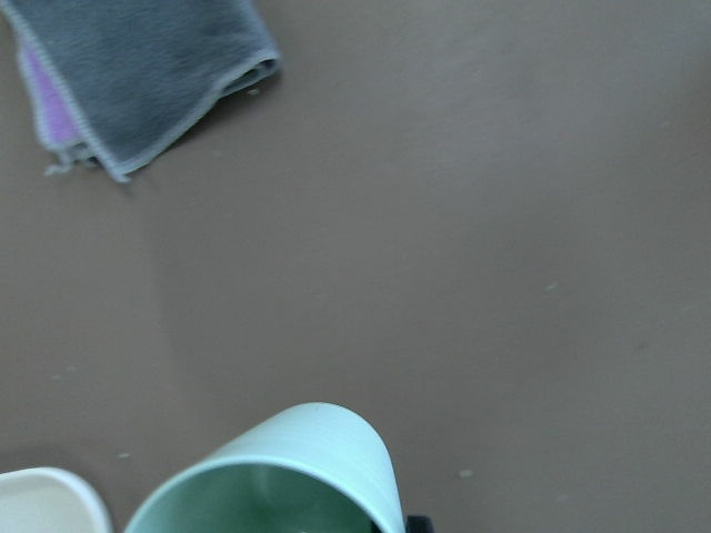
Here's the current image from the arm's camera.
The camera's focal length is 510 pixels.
* **the surface at <16, 281> z-depth (millimetres):** 271
* **distance from camera to the surface at <193, 33> (millimetres):** 259
* **viewer distance to the surface at <154, 355> (millimetres):** 257
* **the surface at <360, 177> depth value (millimetres):** 251
